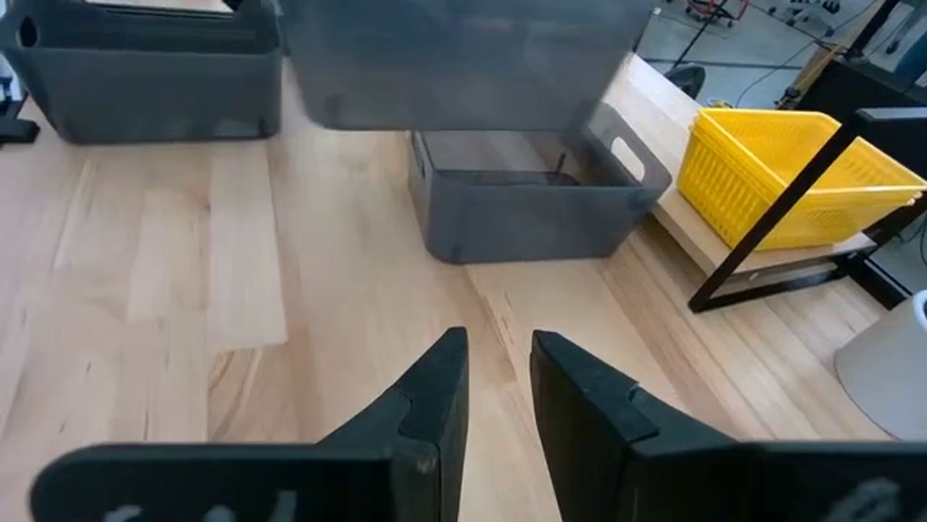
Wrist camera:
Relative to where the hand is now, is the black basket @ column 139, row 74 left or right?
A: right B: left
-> B
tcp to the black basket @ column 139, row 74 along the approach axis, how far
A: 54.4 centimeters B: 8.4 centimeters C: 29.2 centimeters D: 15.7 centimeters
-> C
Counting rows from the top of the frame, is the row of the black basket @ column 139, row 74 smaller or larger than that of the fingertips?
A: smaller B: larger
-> A
